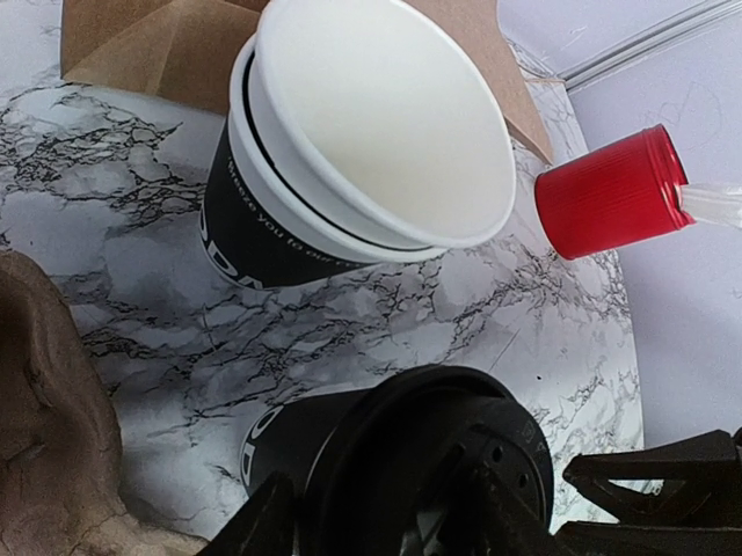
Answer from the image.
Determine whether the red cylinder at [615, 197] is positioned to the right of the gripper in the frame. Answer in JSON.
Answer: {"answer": true}
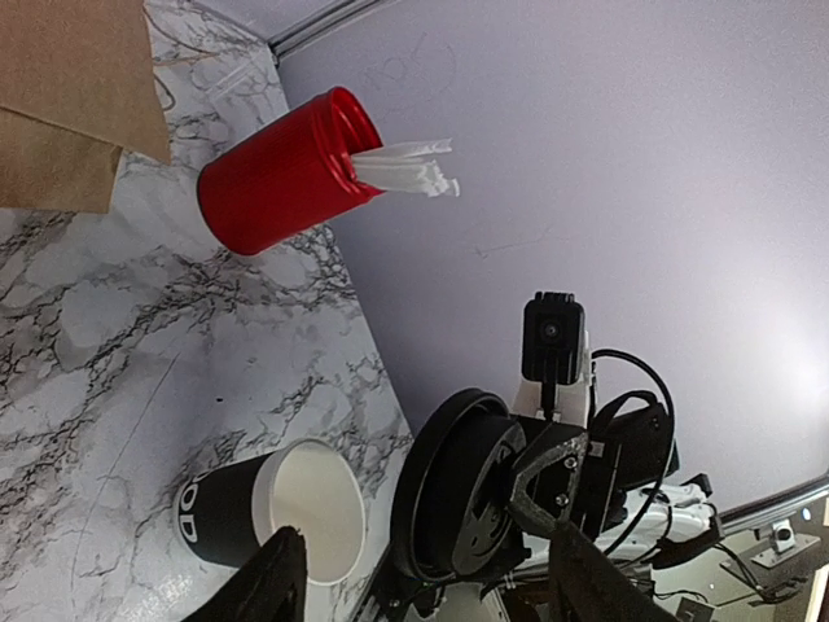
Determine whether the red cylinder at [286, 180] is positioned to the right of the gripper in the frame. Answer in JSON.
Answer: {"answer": false}
